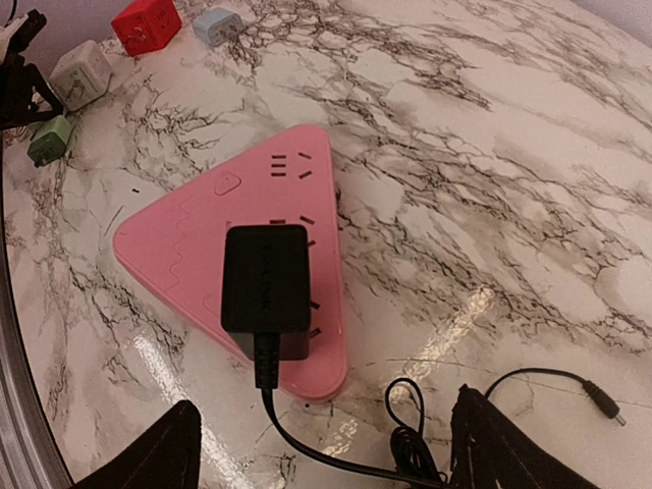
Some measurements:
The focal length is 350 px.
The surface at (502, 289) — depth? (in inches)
Approximately 6.6 inches.
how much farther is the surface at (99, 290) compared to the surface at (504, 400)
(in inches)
The surface at (99, 290) is farther by 2.6 inches.
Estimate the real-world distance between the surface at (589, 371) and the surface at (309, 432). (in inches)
Approximately 5.8 inches.
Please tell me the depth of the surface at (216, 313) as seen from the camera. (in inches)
Its depth is about 5.7 inches.
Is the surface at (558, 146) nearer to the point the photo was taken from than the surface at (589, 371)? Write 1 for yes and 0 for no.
0
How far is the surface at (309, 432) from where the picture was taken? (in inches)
I'd say 5.9 inches.
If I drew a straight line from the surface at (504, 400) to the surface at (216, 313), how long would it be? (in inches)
About 5.6 inches apart.
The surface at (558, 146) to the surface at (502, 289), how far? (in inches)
~4.9 inches
